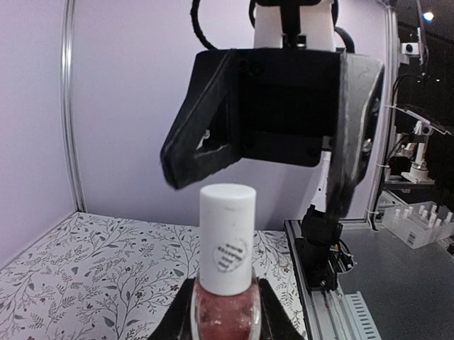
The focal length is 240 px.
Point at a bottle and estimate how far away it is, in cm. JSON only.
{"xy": [225, 311], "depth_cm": 6.1}
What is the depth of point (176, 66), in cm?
63.6
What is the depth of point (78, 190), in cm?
76.7
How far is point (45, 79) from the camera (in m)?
0.58
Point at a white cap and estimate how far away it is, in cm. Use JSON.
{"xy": [228, 205], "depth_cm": 5.9}
